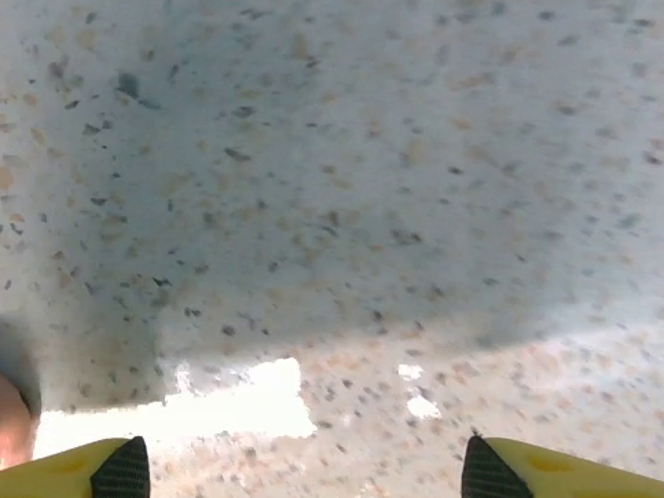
A straight line from pixel (440, 497) to the speckled table at (403, 136) would be 8.2 centimeters long.
The speckled table at (403, 136) has a depth from the camera of 9.9 centimeters.
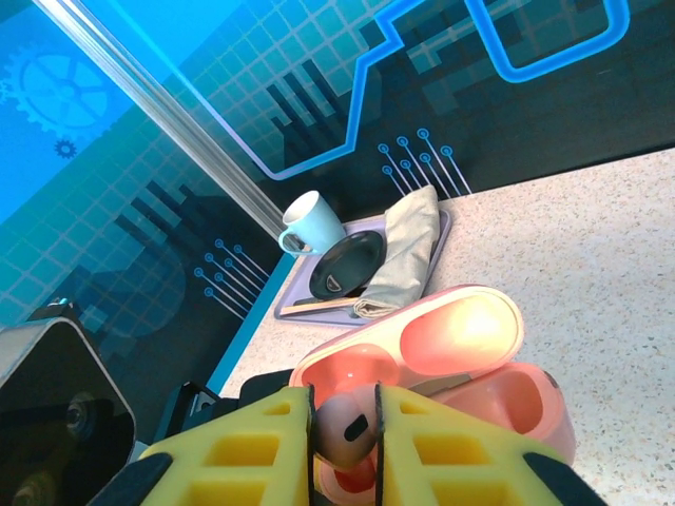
A straight line from the open pink charging case at (469, 331) to pixel (643, 21) would be 47.1 centimeters long.
The open pink charging case at (469, 331) has a depth from the camera of 10.1 centimeters.
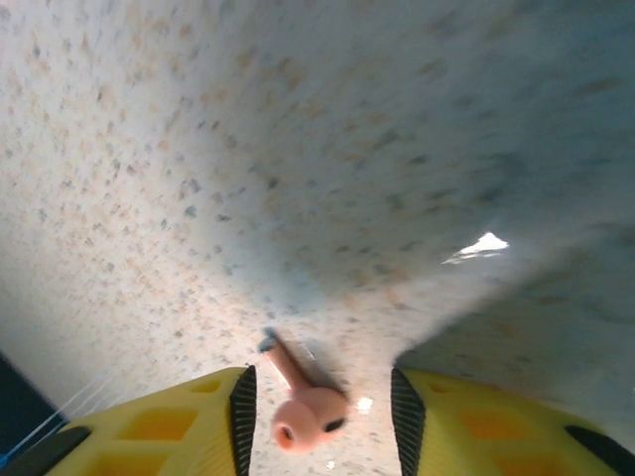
A straight line from the salmon-pink earbud at (306, 412) to pixel (407, 437) would be 2.9 centimeters long.
The salmon-pink earbud at (306, 412) has a depth from the camera of 9.9 centimeters.
